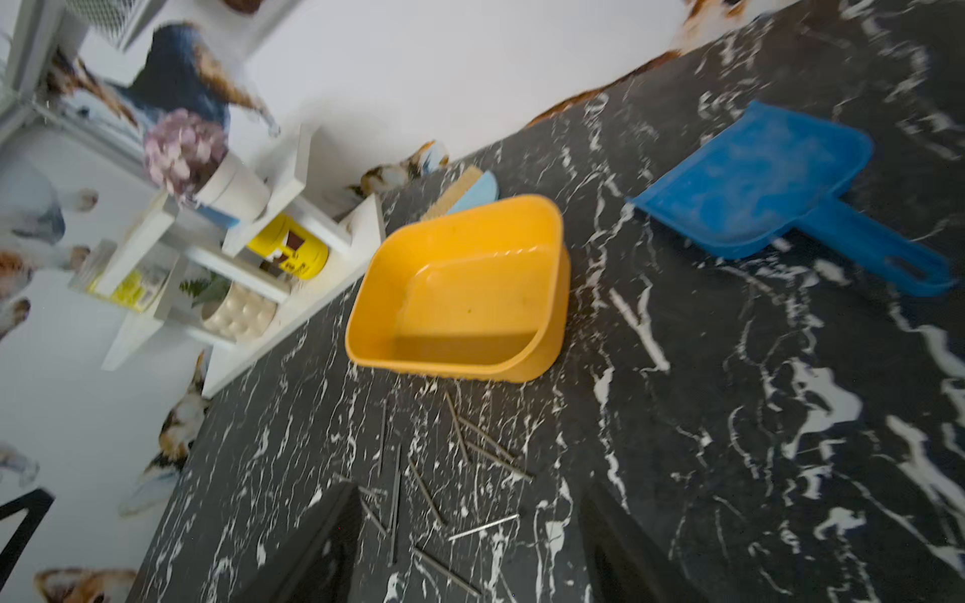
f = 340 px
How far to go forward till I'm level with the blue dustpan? 22.1 cm
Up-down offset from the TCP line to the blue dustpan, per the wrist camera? up by 4.9 cm
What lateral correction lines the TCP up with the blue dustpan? right by 23.2 cm
